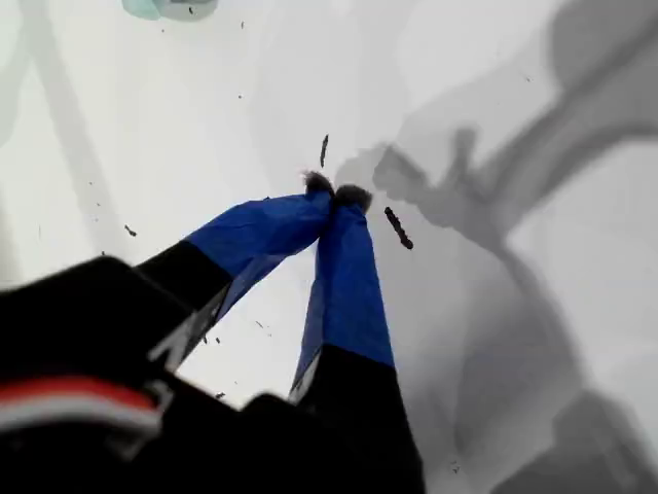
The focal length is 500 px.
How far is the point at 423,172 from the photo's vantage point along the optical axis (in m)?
0.130

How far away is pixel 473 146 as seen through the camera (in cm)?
12.1

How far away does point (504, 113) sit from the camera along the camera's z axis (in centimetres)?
11.5

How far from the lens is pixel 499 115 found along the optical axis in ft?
0.380

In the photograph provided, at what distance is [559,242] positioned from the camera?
11.6 cm

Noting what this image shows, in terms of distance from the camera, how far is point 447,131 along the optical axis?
0.123 m

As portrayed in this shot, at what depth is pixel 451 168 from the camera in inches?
4.94

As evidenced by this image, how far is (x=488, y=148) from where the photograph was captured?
11.9 cm
